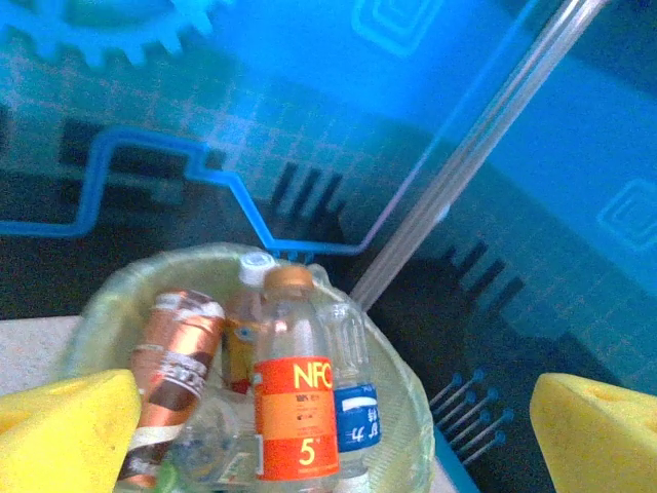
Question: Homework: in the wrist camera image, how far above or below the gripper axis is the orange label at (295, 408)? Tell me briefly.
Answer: Estimate: 14.5 centimetres down.

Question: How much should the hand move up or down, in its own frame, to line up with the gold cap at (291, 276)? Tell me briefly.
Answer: Move the gripper 9.3 centimetres down.

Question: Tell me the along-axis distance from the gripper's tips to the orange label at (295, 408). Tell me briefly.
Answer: I'd say 12.0 centimetres.

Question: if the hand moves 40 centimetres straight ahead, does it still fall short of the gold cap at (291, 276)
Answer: no

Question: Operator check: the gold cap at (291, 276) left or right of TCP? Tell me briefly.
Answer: Left, that's it.

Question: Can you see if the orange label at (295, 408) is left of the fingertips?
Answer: yes

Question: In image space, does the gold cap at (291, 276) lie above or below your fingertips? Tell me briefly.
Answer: In the camera image, the gold cap at (291, 276) is above the fingertips.

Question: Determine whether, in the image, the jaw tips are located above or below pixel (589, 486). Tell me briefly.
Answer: In the image, the jaw tips are above pixel (589, 486).

